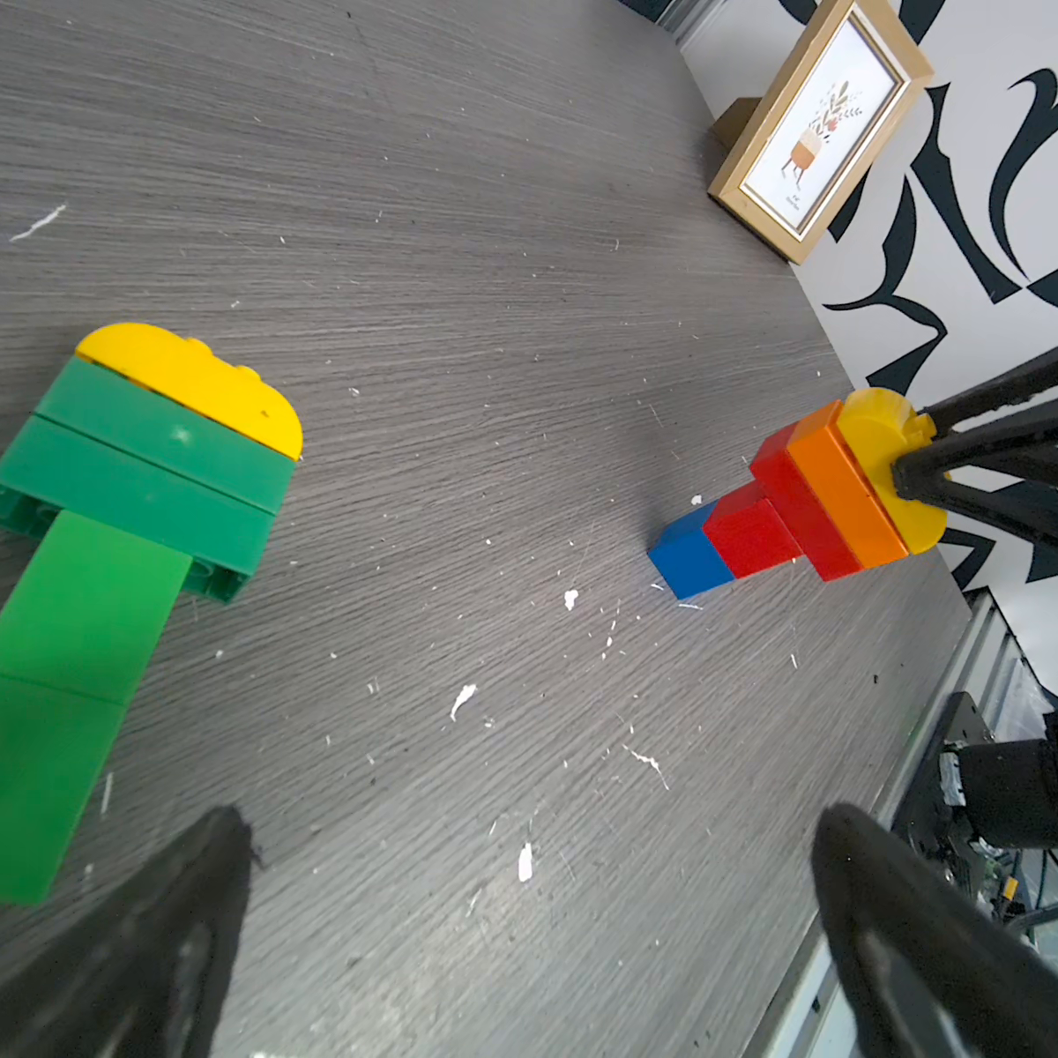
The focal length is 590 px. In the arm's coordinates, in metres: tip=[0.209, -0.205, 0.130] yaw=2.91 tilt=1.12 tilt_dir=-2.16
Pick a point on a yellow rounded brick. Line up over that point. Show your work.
Yellow rounded brick: at (167, 361)
Spot straight below the gripper: (293, 862)
Gap right in the picture ≈ -0.071 m
Gap up in the picture ≈ 0.118 m
Picture right, in the arm's axes = (cos(yaw), sin(yaw)) = (cos(2.91), sin(2.91)) = (-0.973, 0.230)
Picture up, in the arm's axes = (-sin(yaw), cos(yaw)) = (-0.230, -0.973)
Move = gap right * picture right + gap up * picture up = -0.071 * (-0.973, 0.230) + 0.118 * (-0.230, -0.973) = (0.042, -0.131) m
Goal = tip + move = (0.209, -0.205) + (0.042, -0.131) = (0.251, -0.336) m
Distance to move = sqrt(0.042^2 + (-0.131)^2) = 0.138 m
Lined up before the move (within 0.02 m)? 0.138 >= 0.02, so no
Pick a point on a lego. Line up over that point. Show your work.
Lego: at (685, 556)
Spot straight below the gripper: (293, 862)
Gap right in the picture ≈ 0.172 m
Gap up in the picture ≈ 0.134 m
Picture right, in the arm's axes = (cos(yaw), sin(yaw)) = (cos(2.91), sin(2.91)) = (-0.973, 0.230)
Picture up, in the arm's axes = (-sin(yaw), cos(yaw)) = (-0.230, -0.973)
Move = gap right * picture right + gap up * picture up = 0.172 * (-0.973, 0.230) + 0.134 * (-0.230, -0.973) = (-0.198, -0.091) m
Goal = tip + move = (0.209, -0.205) + (-0.198, -0.091) = (0.011, -0.296) m
Distance to move = sqrt((-0.198)^2 + (-0.091)^2) = 0.218 m
Lined up before the move (within 0.02 m)? 0.218 >= 0.02, so no
